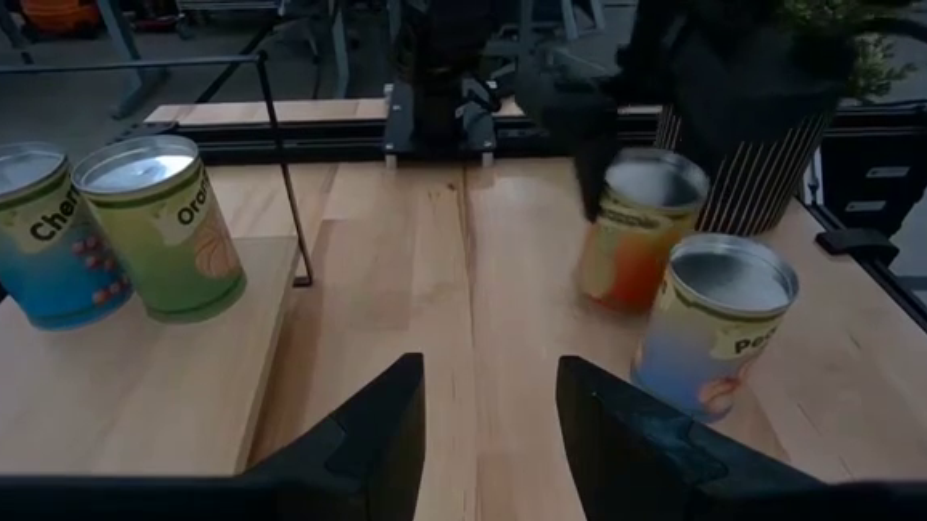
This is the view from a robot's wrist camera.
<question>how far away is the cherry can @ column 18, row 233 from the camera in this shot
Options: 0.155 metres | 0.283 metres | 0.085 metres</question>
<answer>0.283 metres</answer>
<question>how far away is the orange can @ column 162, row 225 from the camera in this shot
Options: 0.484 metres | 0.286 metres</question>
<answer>0.286 metres</answer>
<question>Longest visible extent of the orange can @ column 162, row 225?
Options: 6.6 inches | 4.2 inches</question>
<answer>4.2 inches</answer>
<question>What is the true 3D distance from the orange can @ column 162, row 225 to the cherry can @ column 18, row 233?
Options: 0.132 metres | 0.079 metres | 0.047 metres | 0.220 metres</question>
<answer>0.079 metres</answer>
